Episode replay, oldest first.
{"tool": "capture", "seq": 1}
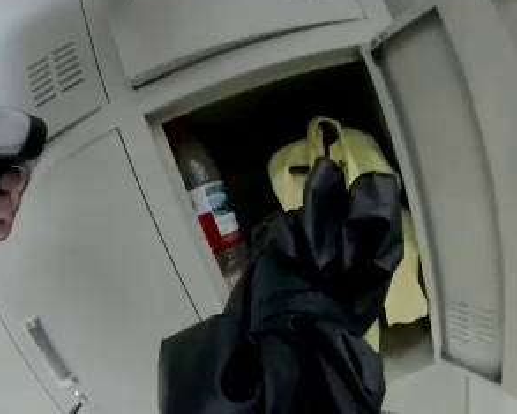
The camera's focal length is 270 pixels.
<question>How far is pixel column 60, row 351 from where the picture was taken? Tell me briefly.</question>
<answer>Roughly 278mm from the viewpoint.</answer>
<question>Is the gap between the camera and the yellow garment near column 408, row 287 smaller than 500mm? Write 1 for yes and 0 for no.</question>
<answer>1</answer>
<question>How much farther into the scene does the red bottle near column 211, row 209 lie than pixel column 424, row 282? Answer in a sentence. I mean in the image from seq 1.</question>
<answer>It's 80mm deeper.</answer>
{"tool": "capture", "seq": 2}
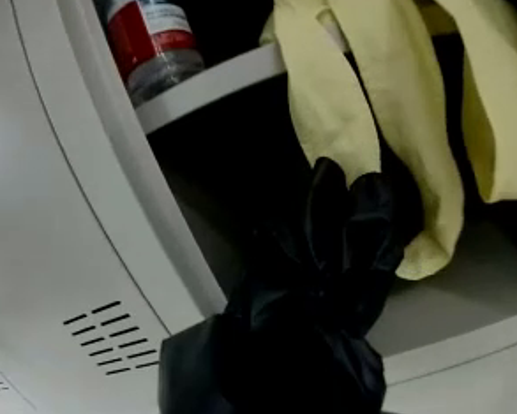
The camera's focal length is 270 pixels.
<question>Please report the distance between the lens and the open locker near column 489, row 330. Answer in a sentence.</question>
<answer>It's roughly 125mm from the lens.</answer>
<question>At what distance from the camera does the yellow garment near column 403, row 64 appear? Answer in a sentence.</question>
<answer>The camera is 138mm from the yellow garment near column 403, row 64.</answer>
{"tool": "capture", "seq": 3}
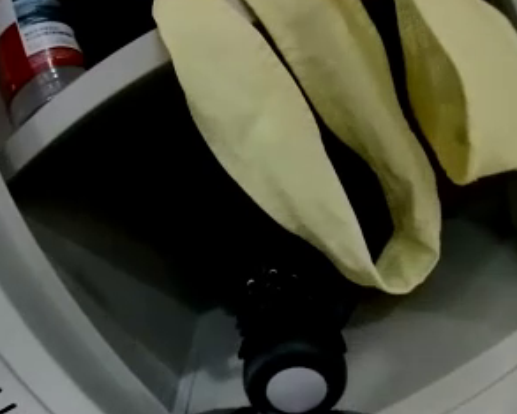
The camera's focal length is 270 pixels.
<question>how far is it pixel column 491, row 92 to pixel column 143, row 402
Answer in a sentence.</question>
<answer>It comes to 204mm.</answer>
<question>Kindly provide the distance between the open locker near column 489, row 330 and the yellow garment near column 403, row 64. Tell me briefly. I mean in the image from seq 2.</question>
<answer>~174mm</answer>
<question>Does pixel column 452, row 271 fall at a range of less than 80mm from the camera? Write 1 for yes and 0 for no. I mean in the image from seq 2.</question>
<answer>0</answer>
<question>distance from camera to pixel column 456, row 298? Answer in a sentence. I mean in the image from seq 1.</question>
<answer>I'd estimate 251mm.</answer>
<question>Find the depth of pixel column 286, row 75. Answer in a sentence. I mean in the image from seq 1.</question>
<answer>It's about 295mm away.</answer>
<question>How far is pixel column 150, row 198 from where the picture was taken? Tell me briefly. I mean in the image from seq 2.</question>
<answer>About 147mm.</answer>
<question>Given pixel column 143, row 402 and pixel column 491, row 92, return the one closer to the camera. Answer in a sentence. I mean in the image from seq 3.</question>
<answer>Pixel column 491, row 92 is nearer.</answer>
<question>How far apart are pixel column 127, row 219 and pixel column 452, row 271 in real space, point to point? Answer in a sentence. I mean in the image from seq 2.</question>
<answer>I get 249mm.</answer>
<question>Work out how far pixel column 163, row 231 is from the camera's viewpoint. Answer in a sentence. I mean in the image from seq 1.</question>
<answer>It's roughly 277mm from the lens.</answer>
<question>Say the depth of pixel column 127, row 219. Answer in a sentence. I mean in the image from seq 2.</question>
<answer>It's 141mm away.</answer>
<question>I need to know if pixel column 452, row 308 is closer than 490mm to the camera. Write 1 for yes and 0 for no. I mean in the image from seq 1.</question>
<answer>1</answer>
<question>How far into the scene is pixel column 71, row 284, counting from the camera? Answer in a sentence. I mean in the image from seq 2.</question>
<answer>The depth is 160mm.</answer>
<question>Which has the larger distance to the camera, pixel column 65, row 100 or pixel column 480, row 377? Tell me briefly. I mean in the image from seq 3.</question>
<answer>Farther: pixel column 65, row 100</answer>
